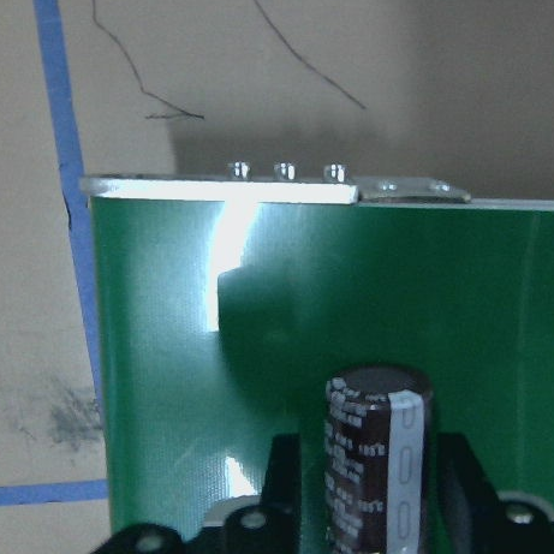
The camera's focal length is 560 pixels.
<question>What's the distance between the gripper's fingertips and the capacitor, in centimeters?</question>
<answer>2.4 cm.</answer>
